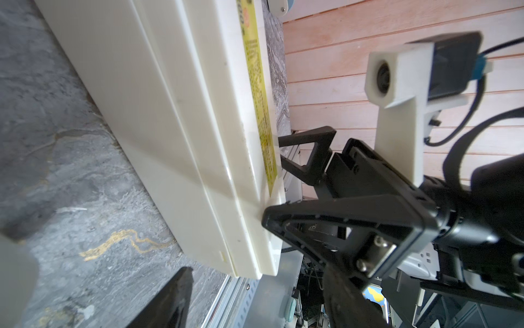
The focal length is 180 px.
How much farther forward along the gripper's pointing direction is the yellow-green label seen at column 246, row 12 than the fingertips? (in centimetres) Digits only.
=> 5.2
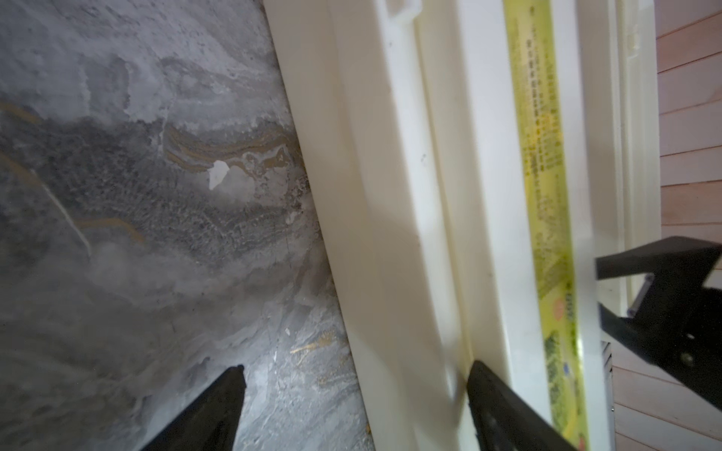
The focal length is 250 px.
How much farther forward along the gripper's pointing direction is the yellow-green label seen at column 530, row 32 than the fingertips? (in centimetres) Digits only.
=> 3.6
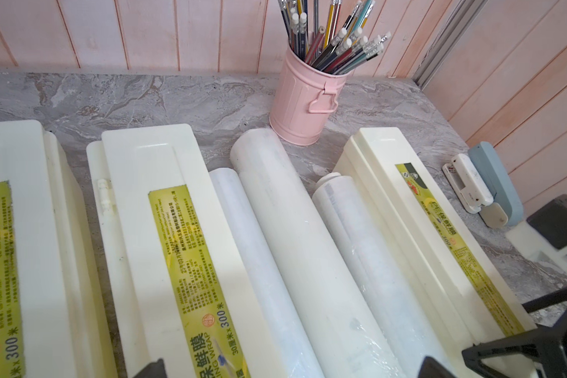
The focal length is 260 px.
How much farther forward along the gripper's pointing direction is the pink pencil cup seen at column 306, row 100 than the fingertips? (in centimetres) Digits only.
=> 32.4
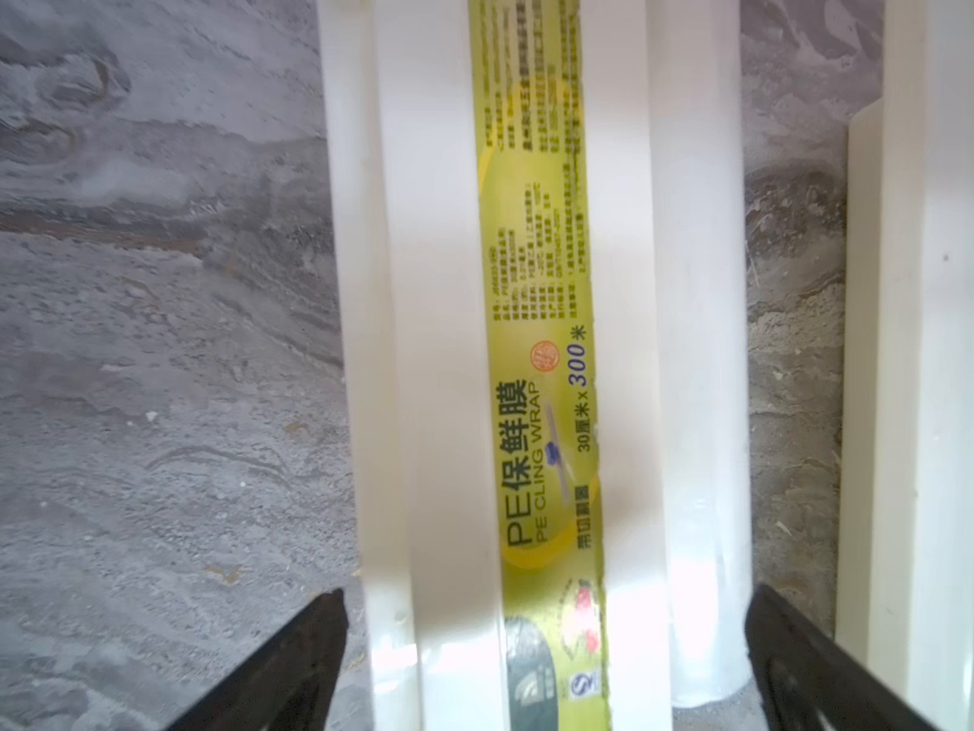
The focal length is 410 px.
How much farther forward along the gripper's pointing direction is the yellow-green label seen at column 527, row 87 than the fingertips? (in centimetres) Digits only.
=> 4.2
